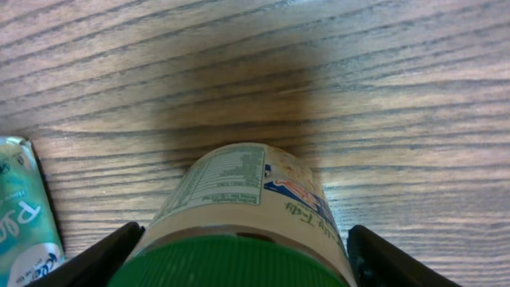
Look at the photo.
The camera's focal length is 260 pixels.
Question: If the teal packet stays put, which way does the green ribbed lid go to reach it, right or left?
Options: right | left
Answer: left

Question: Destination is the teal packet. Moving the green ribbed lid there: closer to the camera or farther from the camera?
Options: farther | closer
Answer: farther

